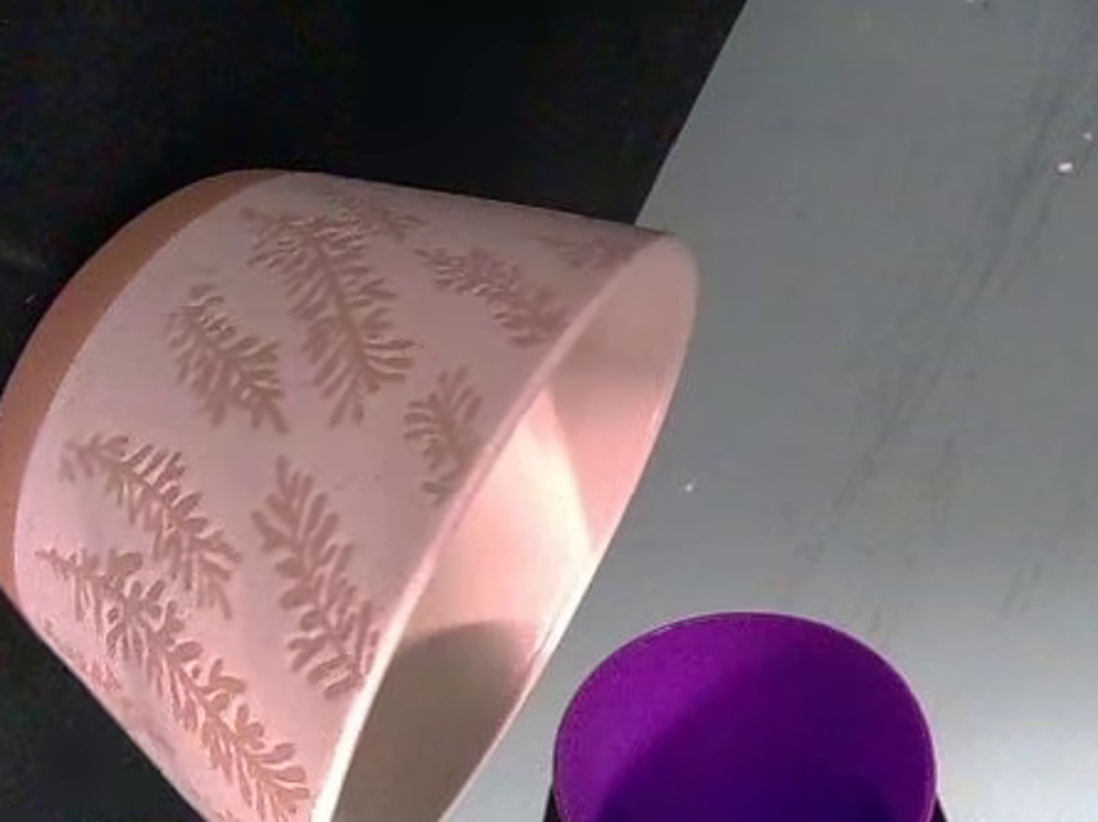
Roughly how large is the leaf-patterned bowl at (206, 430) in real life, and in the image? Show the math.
Real size ~ 9.8 cm
Edges: (158, 765), (442, 196)
Apparent size = sqrt((442 - 158)**2 + (765 - 196)**2) = 636 px
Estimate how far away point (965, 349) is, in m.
0.690
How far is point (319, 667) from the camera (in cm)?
12.0
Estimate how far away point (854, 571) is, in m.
0.689
